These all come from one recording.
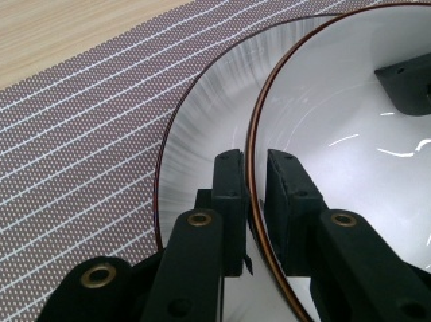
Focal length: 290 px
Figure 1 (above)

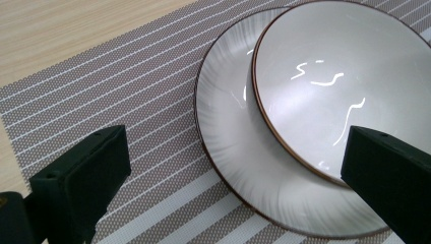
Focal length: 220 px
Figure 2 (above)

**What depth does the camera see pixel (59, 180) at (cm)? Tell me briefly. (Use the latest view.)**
About 5.5 cm.

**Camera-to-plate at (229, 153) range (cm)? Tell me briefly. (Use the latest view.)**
Roughly 16.4 cm from the viewpoint.

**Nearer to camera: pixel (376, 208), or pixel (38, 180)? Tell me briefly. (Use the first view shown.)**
Looks like pixel (376, 208).

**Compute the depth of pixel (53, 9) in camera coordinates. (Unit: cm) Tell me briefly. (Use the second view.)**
Roughly 21.6 cm.

